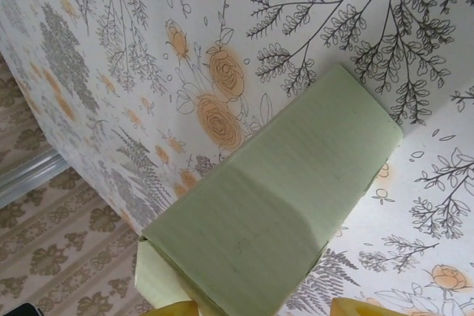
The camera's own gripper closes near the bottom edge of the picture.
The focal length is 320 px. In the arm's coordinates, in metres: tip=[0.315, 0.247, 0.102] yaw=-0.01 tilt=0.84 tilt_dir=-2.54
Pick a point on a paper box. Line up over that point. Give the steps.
Paper box: pixel (235, 246)
Where the gripper would land: (402, 156)
Error right in the picture ≈ -0.014 m
Error up in the picture ≈ 0.019 m (as if seen from straight overhead; perspective puts the point's pixel below the landing spot)
Picture right, in the arm's axes = (cos(yaw), sin(yaw)) = (cos(-0.01), sin(-0.01)) = (1.000, -0.010)
Picture up, in the arm's axes = (-sin(yaw), cos(yaw)) = (0.010, 1.000)
Move = error right × picture right + error up × picture up = -0.014 × (1.000, -0.010) + 0.019 × (0.010, 1.000) = (-0.014, 0.019) m
Target = tip + move = (0.315, 0.247) + (-0.014, 0.019) = (0.301, 0.266) m
Distance to move = √((-0.014)² + 0.019²) = 0.024 m
Lined up already (within 0.02 m)? 0.024 ≥ 0.02, so no
